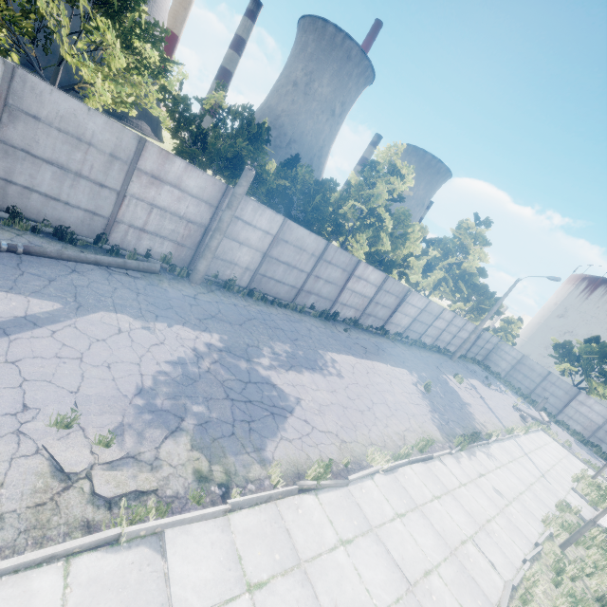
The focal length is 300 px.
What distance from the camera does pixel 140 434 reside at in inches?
199

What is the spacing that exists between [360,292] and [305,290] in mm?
4200

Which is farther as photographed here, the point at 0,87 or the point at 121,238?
the point at 121,238

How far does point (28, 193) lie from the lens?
871cm

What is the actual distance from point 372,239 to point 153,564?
18889 millimetres

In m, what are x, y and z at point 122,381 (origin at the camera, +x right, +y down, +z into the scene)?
(-3.46, 1.50, 5.81)

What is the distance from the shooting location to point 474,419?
16.0 m

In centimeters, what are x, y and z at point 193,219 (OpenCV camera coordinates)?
(-413, -314, 1135)

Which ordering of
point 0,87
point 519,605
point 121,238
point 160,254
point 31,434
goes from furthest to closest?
point 160,254, point 121,238, point 0,87, point 519,605, point 31,434

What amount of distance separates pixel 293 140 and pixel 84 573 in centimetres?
8827

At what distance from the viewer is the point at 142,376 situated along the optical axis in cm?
621

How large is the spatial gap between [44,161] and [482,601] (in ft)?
48.5

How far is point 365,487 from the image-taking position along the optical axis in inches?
274

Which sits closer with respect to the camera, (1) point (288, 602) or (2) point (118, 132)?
(1) point (288, 602)

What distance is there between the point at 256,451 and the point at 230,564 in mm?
2063

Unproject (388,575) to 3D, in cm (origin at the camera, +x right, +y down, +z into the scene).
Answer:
(149, 476, 532)

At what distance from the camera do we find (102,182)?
9414mm

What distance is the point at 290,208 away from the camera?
1762cm

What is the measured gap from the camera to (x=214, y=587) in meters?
3.82

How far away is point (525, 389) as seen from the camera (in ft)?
112

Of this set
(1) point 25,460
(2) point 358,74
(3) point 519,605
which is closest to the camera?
(1) point 25,460

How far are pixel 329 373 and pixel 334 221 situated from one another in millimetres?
9664
